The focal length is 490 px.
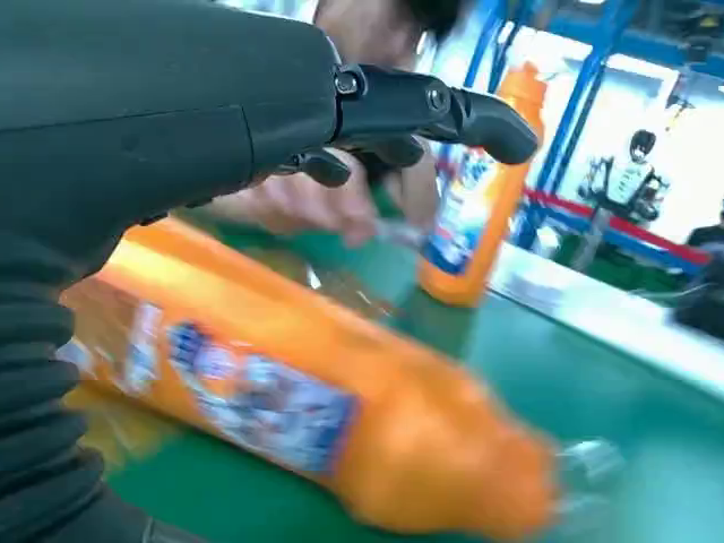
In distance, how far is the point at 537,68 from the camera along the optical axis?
1.669 ft

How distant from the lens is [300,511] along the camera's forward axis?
0.726ft

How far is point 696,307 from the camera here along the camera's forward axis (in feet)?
2.16

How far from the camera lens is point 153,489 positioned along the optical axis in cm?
21.2

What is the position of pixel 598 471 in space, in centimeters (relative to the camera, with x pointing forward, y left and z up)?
(32.1, -16.5, -13.9)

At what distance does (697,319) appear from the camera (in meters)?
0.65

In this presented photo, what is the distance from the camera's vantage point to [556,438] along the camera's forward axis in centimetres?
34.6

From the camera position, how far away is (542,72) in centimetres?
50.8

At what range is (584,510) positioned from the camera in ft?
0.91

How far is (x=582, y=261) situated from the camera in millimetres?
2233

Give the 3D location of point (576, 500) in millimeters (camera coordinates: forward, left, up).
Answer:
(283, -131, -141)
